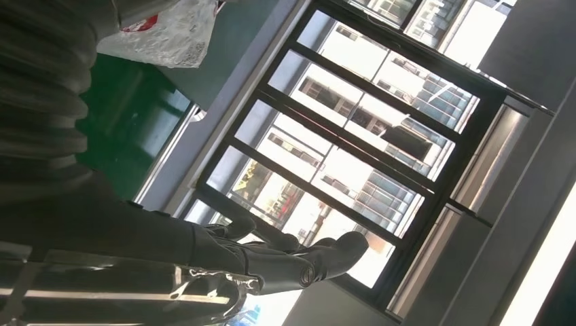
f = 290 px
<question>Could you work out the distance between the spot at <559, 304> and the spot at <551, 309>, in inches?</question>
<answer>It comes to 1.2 in.</answer>
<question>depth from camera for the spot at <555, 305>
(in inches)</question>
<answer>I'd say 36.4 in.</answer>
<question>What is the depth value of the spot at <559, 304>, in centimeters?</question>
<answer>Roughly 92.5 cm.</answer>
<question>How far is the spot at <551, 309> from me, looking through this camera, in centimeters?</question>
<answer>Roughly 92.5 cm from the viewpoint.</answer>
